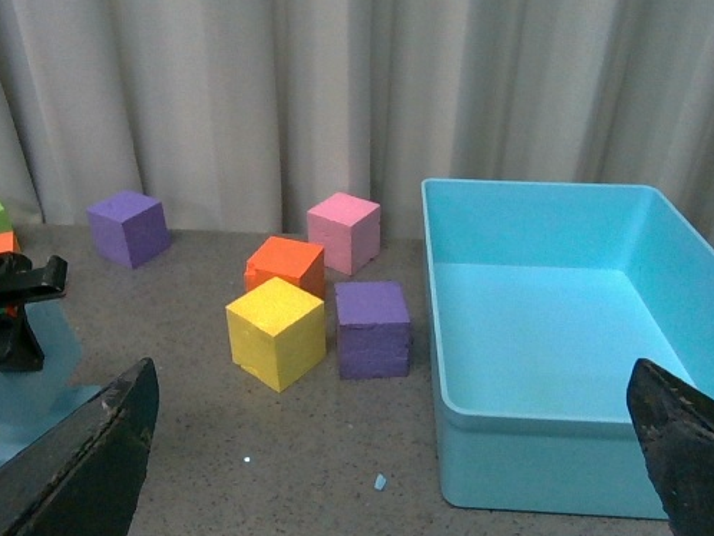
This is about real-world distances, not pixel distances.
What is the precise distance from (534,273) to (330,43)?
1.097 feet

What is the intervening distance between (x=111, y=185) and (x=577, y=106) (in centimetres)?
54.5

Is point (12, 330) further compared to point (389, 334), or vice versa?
point (389, 334)

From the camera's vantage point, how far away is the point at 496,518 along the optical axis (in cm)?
38.6

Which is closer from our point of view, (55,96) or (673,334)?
(673,334)

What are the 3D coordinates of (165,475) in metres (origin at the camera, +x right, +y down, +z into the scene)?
(-0.137, 0.148, 0.407)

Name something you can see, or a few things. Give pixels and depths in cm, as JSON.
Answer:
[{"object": "curtain", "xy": [307, 39], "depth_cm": 60.7}]

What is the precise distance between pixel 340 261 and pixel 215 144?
7.80 inches

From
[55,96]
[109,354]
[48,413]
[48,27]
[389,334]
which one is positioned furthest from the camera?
[55,96]

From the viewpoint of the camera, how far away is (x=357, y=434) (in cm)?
44.2

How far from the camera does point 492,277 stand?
2.089 feet

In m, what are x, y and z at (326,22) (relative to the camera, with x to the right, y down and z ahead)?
(-0.032, -0.256, 0.582)

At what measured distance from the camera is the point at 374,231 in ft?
2.14

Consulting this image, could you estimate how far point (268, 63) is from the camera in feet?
2.04

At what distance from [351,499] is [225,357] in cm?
18.3

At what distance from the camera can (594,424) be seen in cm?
32.4

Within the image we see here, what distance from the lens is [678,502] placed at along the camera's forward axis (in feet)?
0.30

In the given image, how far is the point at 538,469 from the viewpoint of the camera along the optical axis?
0.35m
